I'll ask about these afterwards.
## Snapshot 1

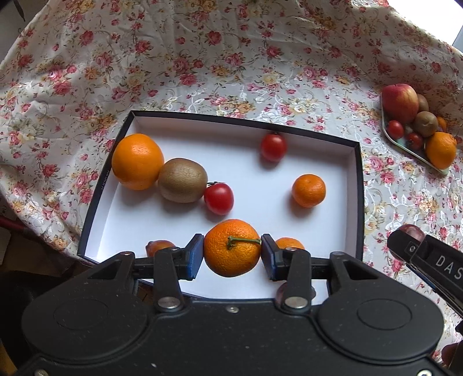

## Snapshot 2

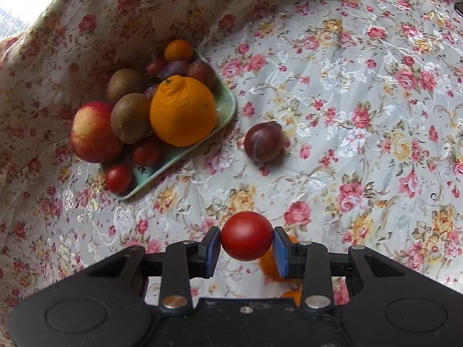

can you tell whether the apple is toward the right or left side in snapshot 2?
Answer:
Left.
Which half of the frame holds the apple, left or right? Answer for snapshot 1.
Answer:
Right.
